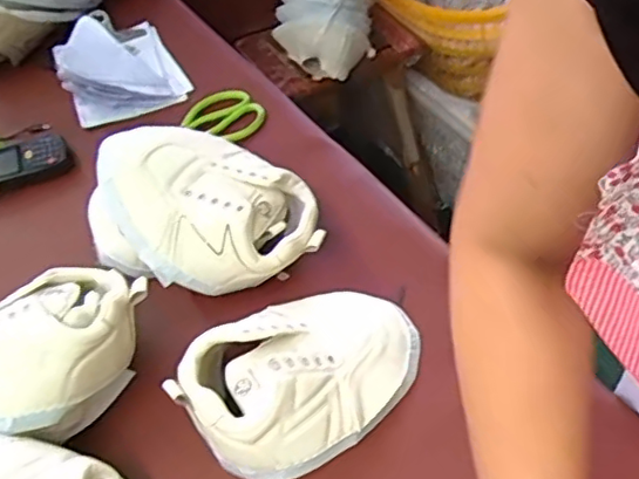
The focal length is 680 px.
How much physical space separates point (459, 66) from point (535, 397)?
109.7cm

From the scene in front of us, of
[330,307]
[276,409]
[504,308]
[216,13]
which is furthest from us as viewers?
[216,13]

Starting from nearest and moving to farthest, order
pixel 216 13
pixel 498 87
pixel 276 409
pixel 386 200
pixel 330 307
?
pixel 498 87
pixel 276 409
pixel 330 307
pixel 386 200
pixel 216 13

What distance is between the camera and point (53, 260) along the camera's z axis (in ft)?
2.991

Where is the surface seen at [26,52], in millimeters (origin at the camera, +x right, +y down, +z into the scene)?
(-458, -294, 1084)

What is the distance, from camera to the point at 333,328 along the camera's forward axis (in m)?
0.624

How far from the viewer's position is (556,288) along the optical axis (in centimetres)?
38.6

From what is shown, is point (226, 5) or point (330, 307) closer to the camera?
point (330, 307)

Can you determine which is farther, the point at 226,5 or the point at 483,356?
the point at 226,5

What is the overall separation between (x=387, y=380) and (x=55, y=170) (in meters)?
0.523

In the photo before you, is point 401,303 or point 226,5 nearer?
point 401,303

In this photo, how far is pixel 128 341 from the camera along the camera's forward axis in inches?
23.65

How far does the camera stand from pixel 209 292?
677 millimetres

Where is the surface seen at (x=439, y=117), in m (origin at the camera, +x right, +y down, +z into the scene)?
(0.261, -0.266, 1.466)

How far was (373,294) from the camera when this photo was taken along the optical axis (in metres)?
0.671

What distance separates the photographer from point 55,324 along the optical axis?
562 millimetres

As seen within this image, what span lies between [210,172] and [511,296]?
387 mm

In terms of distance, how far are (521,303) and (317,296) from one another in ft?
1.016

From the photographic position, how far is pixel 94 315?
58.1 centimetres

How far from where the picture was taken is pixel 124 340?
591mm

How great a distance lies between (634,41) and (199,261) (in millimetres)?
490

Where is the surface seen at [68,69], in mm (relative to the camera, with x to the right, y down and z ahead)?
(-344, -234, 950)

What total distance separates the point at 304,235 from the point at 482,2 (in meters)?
1.000
